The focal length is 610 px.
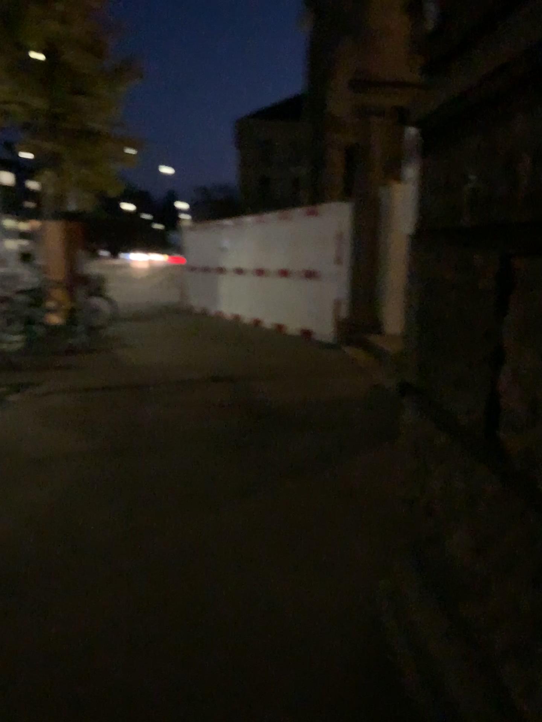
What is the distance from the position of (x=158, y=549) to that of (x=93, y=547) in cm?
32

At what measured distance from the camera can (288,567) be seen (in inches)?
106

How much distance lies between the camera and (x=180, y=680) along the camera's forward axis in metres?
1.97

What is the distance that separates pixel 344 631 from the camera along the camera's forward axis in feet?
7.27

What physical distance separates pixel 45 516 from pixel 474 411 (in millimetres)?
2502

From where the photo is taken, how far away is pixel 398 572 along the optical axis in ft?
7.40

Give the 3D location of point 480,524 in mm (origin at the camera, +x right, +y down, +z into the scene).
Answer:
(517, 423, 1501)

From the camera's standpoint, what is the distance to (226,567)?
8.79ft

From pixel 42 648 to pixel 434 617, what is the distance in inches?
53.3

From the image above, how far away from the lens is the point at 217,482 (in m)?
3.69

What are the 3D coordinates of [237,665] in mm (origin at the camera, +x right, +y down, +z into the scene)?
(-109, 1046, 2039)

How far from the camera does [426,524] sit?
1.95m

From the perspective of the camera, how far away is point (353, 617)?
230cm

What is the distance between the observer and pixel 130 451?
427cm

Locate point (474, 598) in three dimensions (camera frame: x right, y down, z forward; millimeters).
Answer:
(511, 613, 1526)

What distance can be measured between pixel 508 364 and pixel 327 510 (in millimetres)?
2095

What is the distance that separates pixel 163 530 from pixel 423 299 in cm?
184
